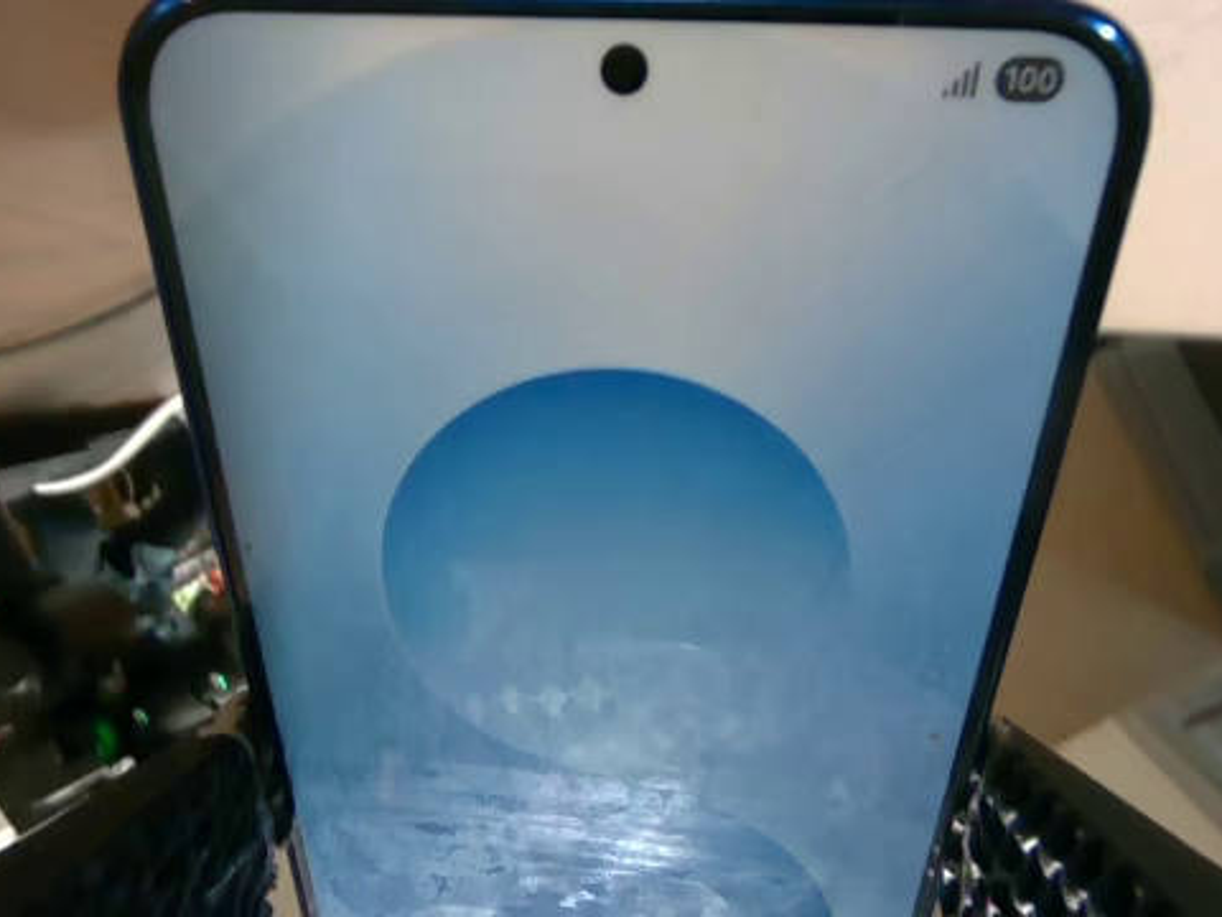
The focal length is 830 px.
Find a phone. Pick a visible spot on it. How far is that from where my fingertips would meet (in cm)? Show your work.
Where the fingertips would meet: pixel (616, 752), depth ≈ 9.5 cm
Phone: pixel (632, 271), depth ≈ 6.8 cm
Forward = object depth − fingertip depth = 6.8 − 9.5 = -2.7 cm
Right of the fingertips ≈ 0.2 cm
Down from the fingertips ≈ -4.9 cm
Straight-line distance = √(forward² + right² + down²) = √((-2.7)² + 0.2² + (-4.9)²) = 5.6 cm
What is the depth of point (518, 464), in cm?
7.6
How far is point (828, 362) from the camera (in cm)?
7.1
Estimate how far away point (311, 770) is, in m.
0.093
